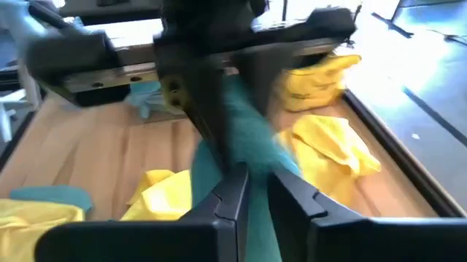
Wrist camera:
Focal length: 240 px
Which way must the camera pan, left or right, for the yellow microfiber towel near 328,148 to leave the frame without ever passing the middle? left
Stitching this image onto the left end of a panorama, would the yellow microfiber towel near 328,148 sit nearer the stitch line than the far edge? yes
